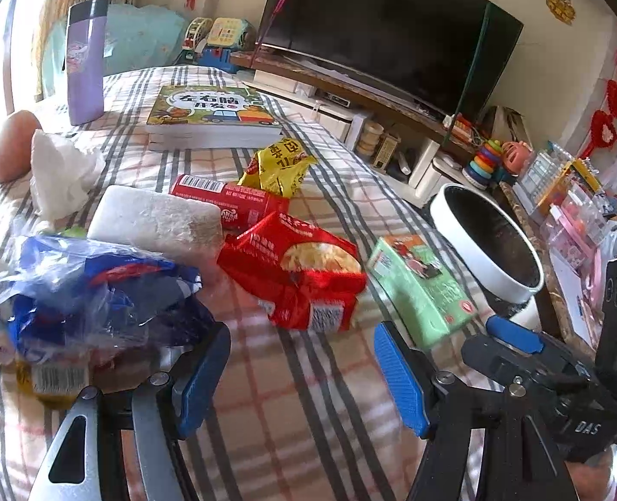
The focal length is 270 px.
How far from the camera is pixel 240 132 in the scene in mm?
285

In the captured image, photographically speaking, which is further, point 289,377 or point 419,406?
point 289,377

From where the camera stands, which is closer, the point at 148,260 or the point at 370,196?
the point at 148,260

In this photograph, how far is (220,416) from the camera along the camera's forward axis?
119 mm

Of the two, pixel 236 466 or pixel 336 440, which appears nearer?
pixel 236 466

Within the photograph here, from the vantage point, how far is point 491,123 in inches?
40.11

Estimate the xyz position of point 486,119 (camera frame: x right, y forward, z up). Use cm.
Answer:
(94.6, 104.1, 70.0)

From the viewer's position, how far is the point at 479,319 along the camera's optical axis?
0.699 ft

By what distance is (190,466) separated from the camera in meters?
0.094

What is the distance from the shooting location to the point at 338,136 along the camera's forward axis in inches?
44.57

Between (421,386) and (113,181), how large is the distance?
290 mm

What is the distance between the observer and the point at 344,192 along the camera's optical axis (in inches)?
11.23

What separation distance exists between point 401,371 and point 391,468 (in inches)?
4.09

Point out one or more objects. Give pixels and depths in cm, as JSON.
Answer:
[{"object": "yellow wrapper", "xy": [279, 162], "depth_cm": 21.4}, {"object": "book", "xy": [213, 117], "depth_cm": 28.5}, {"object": "white foam block", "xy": [156, 221], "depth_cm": 14.2}, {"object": "green milk carton", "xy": [420, 289], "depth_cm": 17.1}, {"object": "black liner", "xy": [488, 242], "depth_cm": 38.7}, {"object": "plaid cloth", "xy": [299, 413], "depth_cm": 13.3}]

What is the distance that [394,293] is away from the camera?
0.194 metres

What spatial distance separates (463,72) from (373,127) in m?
0.544

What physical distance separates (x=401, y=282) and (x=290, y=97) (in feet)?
3.880

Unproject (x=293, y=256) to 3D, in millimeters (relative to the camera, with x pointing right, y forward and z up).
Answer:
(-9, 154, -3)
